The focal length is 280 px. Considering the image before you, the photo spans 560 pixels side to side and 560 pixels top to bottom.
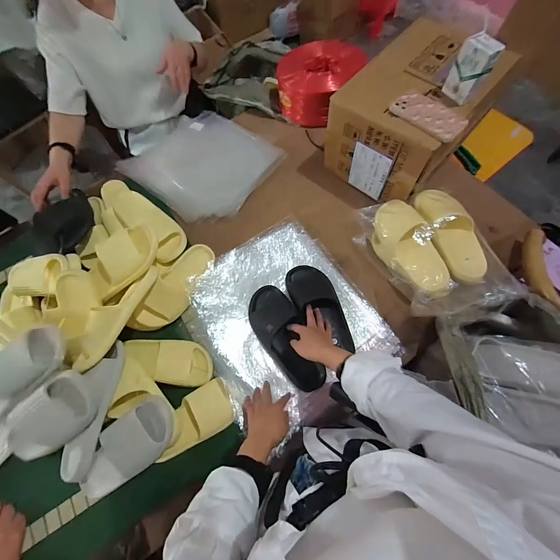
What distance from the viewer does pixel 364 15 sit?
180.4cm

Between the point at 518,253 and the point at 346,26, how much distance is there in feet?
6.104

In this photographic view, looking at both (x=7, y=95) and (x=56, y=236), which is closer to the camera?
(x=56, y=236)

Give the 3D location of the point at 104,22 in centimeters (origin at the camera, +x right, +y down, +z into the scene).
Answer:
(-51.0, -74.8, 80.7)

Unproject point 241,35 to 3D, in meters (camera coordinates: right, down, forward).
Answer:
(-0.244, -1.541, 1.752)

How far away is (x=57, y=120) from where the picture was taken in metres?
0.843

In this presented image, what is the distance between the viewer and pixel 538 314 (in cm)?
63.0

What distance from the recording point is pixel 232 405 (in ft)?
2.012

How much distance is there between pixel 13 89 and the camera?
1.415m

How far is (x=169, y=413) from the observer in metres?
0.577

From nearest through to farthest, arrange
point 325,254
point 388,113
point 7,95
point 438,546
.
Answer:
point 438,546 → point 388,113 → point 325,254 → point 7,95

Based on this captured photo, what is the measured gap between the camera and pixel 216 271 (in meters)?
0.730

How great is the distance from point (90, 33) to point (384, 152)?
2.989ft

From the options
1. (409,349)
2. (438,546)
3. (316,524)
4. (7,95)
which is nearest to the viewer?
(438,546)

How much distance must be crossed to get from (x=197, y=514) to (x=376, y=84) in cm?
85.3

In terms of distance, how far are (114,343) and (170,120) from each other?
838 millimetres

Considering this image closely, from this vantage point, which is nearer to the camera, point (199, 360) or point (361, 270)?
point (199, 360)

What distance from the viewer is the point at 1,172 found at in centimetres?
144.4

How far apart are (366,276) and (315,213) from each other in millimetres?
270

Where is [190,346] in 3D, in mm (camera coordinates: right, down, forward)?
(-217, 161, 674)

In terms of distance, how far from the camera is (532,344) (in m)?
0.598

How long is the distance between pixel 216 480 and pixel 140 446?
0.285 metres

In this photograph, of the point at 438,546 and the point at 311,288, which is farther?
the point at 311,288
